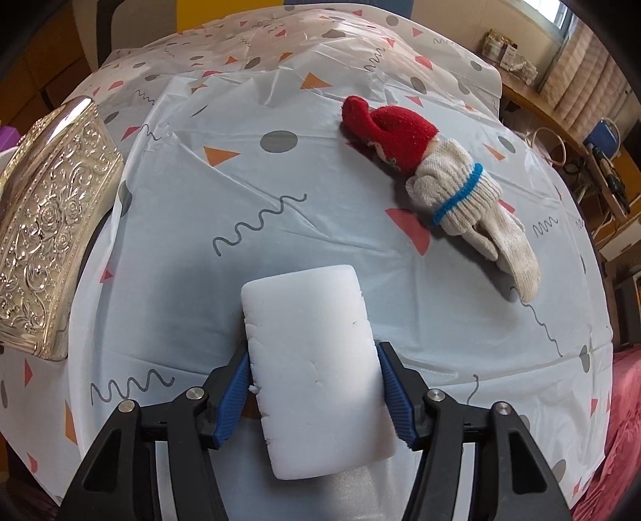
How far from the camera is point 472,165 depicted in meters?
0.12

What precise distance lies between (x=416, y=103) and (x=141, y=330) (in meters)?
0.35

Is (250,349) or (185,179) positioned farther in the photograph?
(185,179)

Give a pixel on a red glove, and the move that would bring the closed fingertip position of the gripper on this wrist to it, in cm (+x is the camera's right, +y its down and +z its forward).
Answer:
(391, 134), offset (5.4, -14.2, 1.9)

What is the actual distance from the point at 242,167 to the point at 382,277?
0.425ft

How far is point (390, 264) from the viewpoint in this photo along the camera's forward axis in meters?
0.14

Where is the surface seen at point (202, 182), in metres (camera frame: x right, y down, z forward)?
(-0.085, -0.074, 0.161)

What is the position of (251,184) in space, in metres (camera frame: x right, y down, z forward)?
(-0.045, -0.068, 0.162)

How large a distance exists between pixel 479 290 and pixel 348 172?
127 mm

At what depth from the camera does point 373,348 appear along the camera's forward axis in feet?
0.34

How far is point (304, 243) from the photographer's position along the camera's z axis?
147 mm

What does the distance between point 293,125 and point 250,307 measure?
170 mm

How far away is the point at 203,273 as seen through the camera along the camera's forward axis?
5.33 inches

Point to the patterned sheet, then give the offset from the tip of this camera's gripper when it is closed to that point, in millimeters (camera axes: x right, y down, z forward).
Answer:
[257, 192], offset (-41, -98, 31)

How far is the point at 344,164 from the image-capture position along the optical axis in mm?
173

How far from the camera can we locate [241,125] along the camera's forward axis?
186 millimetres

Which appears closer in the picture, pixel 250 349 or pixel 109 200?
pixel 250 349

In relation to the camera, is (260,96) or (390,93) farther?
(390,93)

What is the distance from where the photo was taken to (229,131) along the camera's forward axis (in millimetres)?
183

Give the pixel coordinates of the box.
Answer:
(52, 224)

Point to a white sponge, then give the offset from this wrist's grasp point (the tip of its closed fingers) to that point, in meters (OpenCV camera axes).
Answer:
[313,385], offset (-0.002, 0.007, -0.033)
